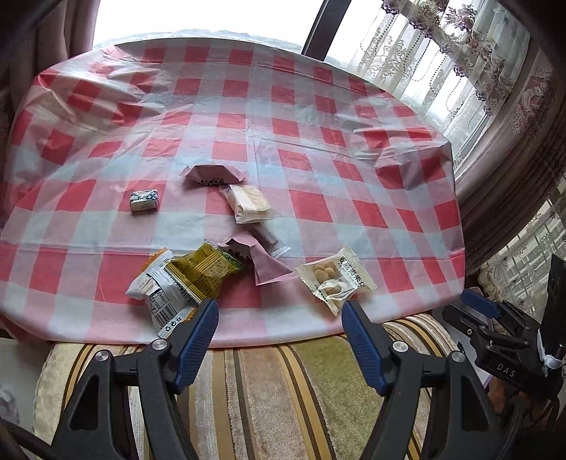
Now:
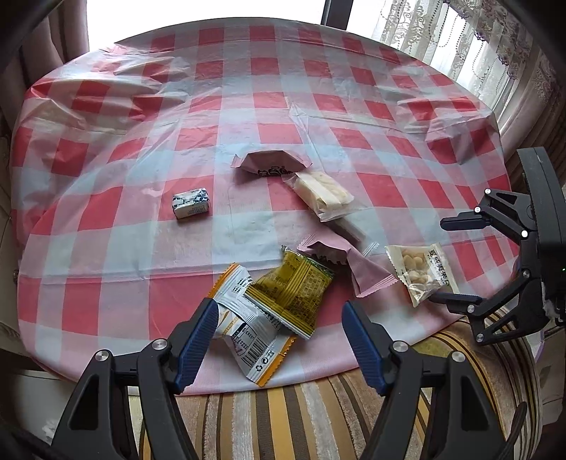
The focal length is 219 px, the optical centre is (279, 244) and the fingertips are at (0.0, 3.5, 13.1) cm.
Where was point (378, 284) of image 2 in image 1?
[278, 278]
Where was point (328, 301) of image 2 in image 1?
[236, 286]
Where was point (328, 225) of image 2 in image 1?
[247, 229]
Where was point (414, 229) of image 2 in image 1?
[334, 241]
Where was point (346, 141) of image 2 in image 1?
[289, 162]
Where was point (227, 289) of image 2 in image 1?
[155, 265]
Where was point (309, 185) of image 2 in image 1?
[236, 194]
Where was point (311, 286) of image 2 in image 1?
[216, 270]
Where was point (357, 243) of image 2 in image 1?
[268, 245]
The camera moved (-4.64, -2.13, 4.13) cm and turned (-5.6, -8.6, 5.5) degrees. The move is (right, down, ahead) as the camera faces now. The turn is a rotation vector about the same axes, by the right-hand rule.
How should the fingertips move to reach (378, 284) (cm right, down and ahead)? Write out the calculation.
In image 1: (278, 278)
Lens distortion: too large to triangulate
Depth ≈ 15.6 cm
Right of the camera ≈ 7.7 cm
Down from the camera ≈ 3.1 cm
From the fingertips = (right, down, depth) - fingertips = (7.7, 3.1, 15.6) - (0.0, 3.5, 13.1) = (7.7, -0.4, 2.5) cm
Between the fingers? no
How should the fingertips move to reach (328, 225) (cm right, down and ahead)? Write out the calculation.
In image 1: (247, 229)
Lens distortion: small
Corrected for the turn = (247, 229) rotated by (5.6, 8.6, -5.5) degrees = (278, 209)
Parallax in x = 278 - 328 = -50 px
Pixels from centre = 278 - 279 = -1 px
Depth = (focal length · move right - pixels from centre · move ahead) / parallax = (219 · (-4.64) - (-1) · 4.13) / (-50) = (-1016.16 - (-4.13)) / (-50) = -1012.03 / (-50) = 20.2 cm
Right of the camera = (x - centre x) · depth / focal length = (328 - 279) · 20.2 / 219 = 4.5 cm
Down from the camera = (y - centre y) · depth / focal length = (225 - 244) · 20.2 / 219 = -1.8 cm
From the fingertips = (right, down, depth) - fingertips = (4.5, -1.8, 20.2) - (0.0, 3.5, 13.1) = (4.5, -5.3, 7.1) cm
Between the fingers? no
